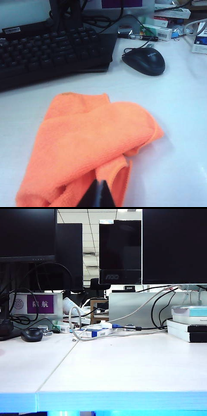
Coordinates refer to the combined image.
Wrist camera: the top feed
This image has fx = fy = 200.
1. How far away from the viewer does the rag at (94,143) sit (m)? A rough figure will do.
0.22
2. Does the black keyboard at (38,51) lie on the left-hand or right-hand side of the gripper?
left
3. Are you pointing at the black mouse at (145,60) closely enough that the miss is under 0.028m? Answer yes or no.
No
